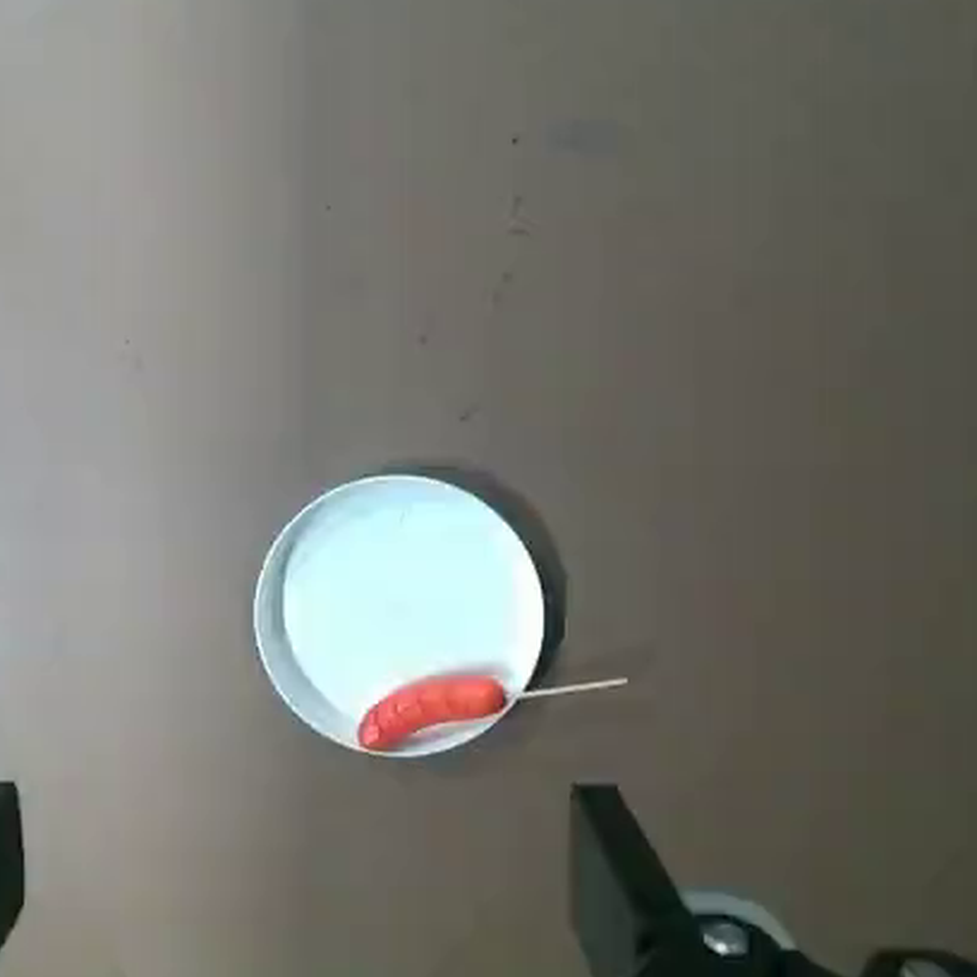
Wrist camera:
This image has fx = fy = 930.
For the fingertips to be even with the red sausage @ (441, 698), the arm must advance 419 millimetres.
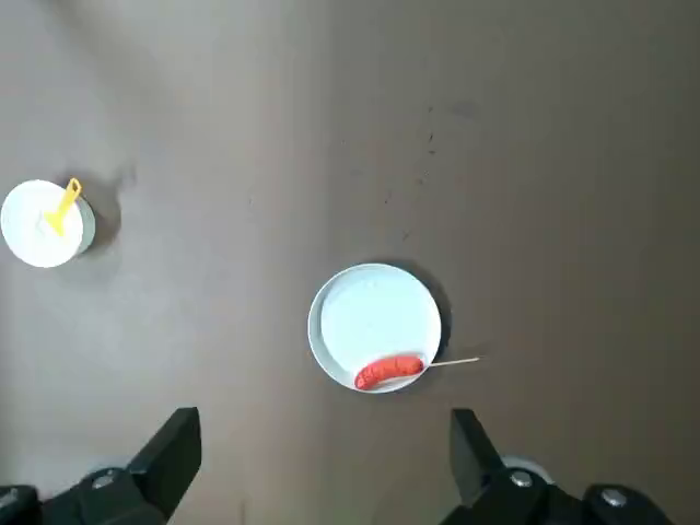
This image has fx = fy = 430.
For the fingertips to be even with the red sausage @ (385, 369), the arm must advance 416 millimetres.
